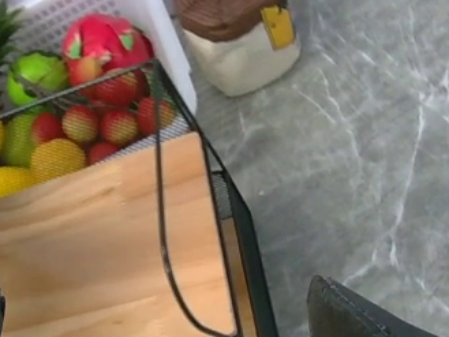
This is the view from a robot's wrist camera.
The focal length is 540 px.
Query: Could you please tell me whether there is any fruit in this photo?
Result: Yes, there is some fruit at the upper left of the photo.
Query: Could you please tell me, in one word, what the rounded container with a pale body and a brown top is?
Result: Jar
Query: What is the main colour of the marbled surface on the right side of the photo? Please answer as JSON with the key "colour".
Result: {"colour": "grey"}
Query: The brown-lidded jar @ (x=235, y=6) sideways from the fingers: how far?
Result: 6.1 cm right
